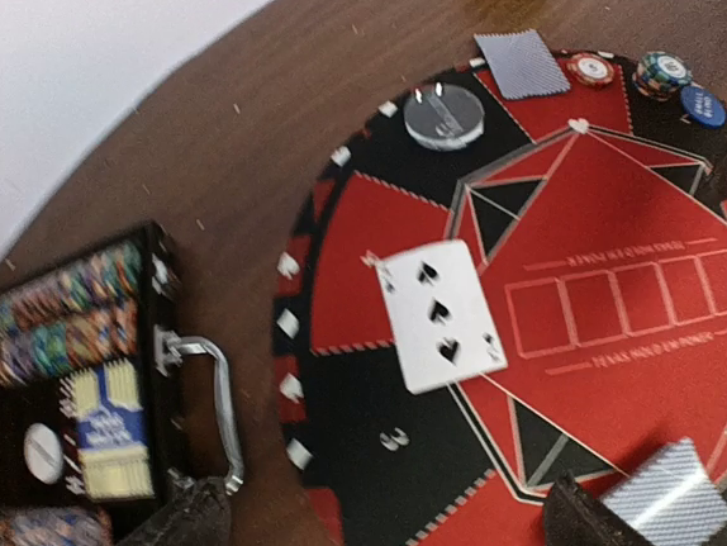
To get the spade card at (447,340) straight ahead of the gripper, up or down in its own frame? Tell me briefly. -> You'd move down.
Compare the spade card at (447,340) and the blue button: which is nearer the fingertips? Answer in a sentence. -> Of the two candidates, the spade card at (447,340) and the blue button, the one nearest the TCP is the spade card.
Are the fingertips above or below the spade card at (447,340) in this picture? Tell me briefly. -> In the picture, the fingertips are below the spade card at (447,340).
